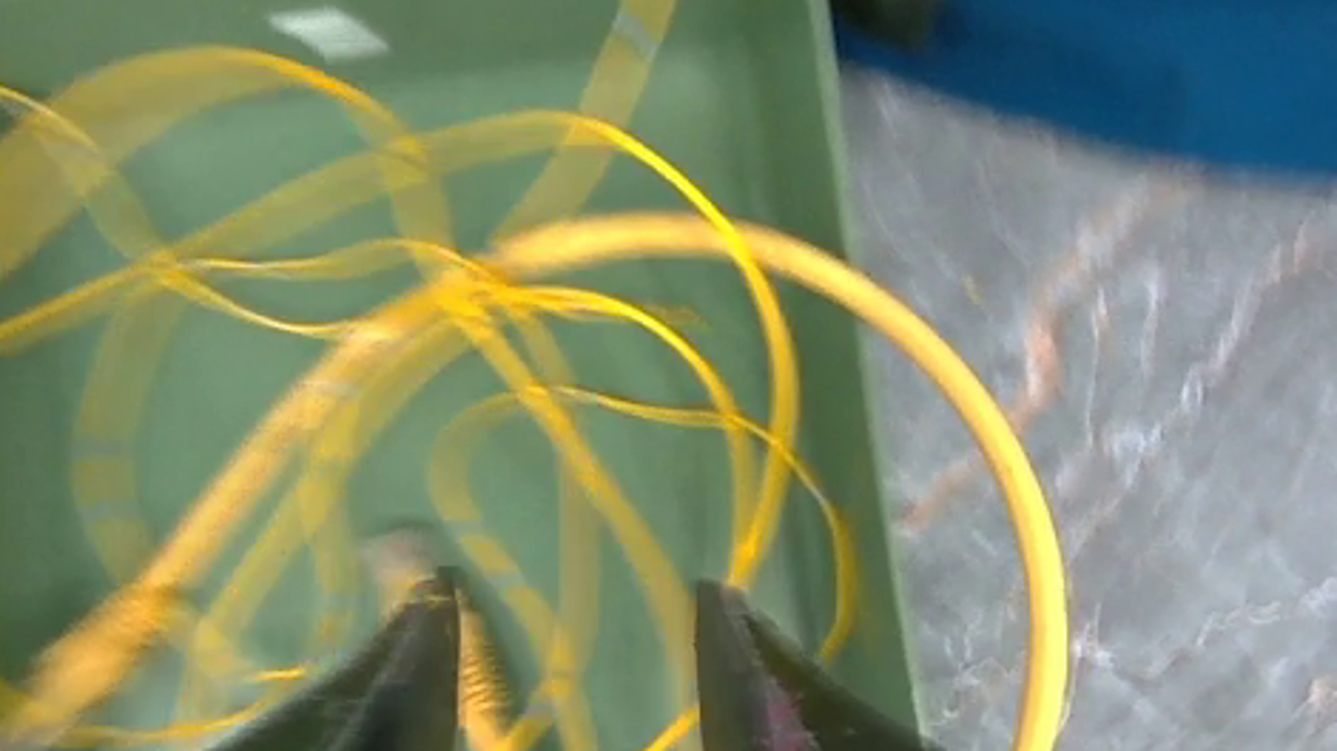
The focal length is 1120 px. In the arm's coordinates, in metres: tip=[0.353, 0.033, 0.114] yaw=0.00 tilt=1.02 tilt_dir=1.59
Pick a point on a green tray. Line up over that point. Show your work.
Green tray: at (487, 9)
Where the gripper would land: (592, 616)
Offset right in the picture ≈ -0.019 m
Offset up in the picture ≈ 0.118 m
Picture right, in the arm's axes = (cos(yaw), sin(yaw)) = (cos(0.00), sin(0.00)) = (1.000, 0.000)
Picture up, in the arm's axes = (-sin(yaw), cos(yaw)) = (0.000, 1.000)
Move = offset right × picture right + offset up × picture up = -0.019 × (1.000, 0.000) + 0.118 × (0.000, 1.000) = (-0.019, 0.118) m
Goal = tip + move = (0.353, 0.033) + (-0.019, 0.118) = (0.334, 0.151) m
Distance to move = √((-0.019)² + 0.118²) = 0.120 m
Lined up to begin with (within 0.02 m)? 0.120 ≥ 0.02, so no
